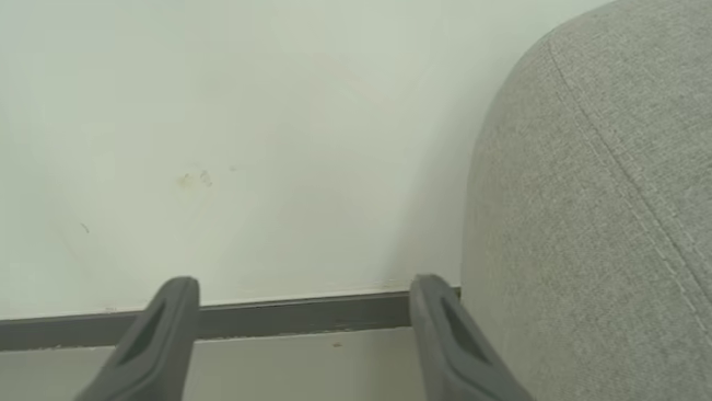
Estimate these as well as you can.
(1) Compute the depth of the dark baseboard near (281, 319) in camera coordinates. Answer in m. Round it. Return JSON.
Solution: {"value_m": 0.54}
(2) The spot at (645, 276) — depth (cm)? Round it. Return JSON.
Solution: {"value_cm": 16}
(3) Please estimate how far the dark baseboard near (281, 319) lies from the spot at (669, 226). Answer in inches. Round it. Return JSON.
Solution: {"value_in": 17}
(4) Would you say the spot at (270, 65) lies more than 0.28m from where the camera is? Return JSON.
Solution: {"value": true}
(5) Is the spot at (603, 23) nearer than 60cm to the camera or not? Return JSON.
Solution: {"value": true}
